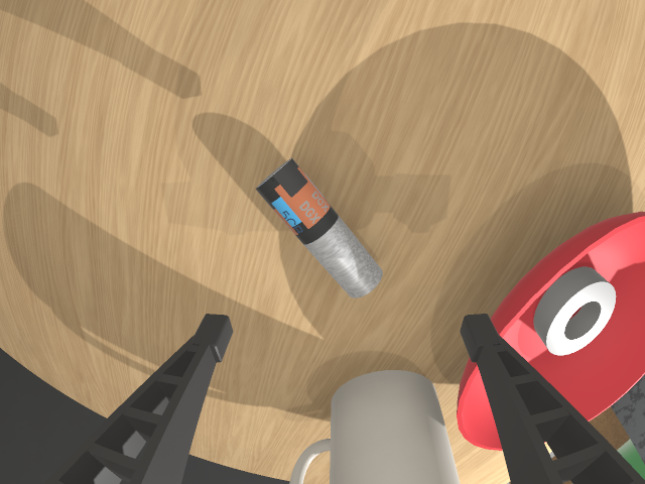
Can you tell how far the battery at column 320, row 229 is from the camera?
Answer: 0.133m.
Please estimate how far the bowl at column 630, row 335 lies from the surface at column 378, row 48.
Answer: 0.279m.
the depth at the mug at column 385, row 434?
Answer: 0.153m.
